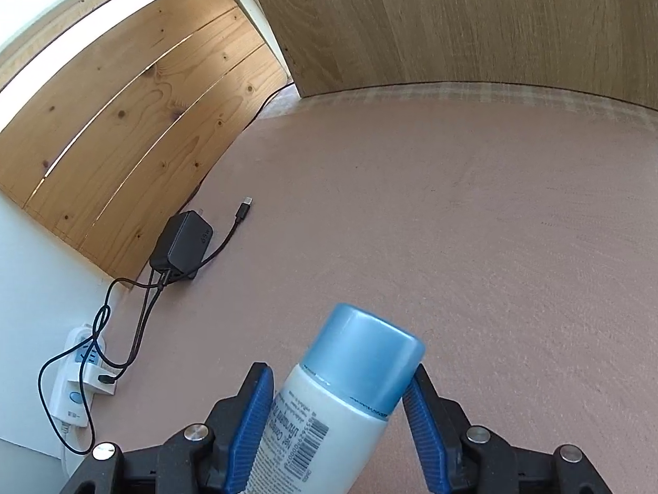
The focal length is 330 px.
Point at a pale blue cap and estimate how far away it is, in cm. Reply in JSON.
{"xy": [362, 358], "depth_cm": 9.6}
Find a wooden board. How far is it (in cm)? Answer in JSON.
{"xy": [119, 241], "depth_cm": 34.0}
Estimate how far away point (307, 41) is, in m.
0.349
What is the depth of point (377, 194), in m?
0.266
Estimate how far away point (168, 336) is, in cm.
29.0
